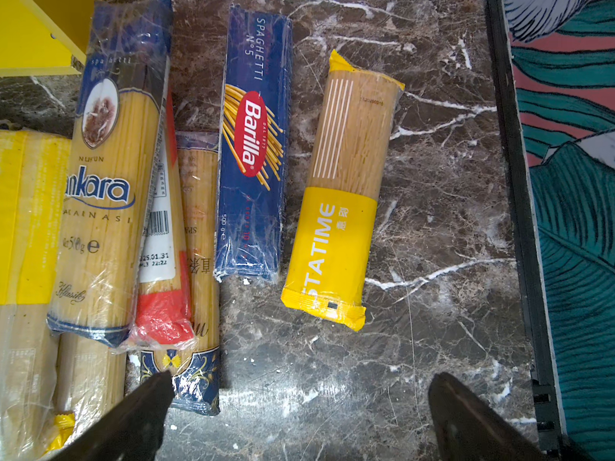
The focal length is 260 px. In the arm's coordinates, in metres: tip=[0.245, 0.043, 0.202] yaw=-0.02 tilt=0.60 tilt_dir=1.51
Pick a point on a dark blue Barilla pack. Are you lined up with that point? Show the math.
Dark blue Barilla pack: pixel (253, 171)
Spot straight below the gripper: (292, 311)
Offset right in the picture ≈ -0.040 m
Offset up in the picture ≈ 0.132 m
Picture right, in the arm's axes = (cos(yaw), sin(yaw)) = (cos(-0.02), sin(-0.02)) = (1.000, -0.020)
Picture up, in the arm's axes = (-sin(yaw), cos(yaw)) = (0.020, 1.000)
Move = offset right × picture right + offset up × picture up = -0.040 × (1.000, -0.020) + 0.132 × (0.020, 1.000) = (-0.037, 0.133) m
New position = tip + move = (0.245, 0.043) + (-0.037, 0.133) = (0.208, 0.176) m
Length of the move = √((-0.037)² + 0.133²) = 0.138 m
Lined up (within 0.02 m)? 0.138 ≥ 0.02, so no
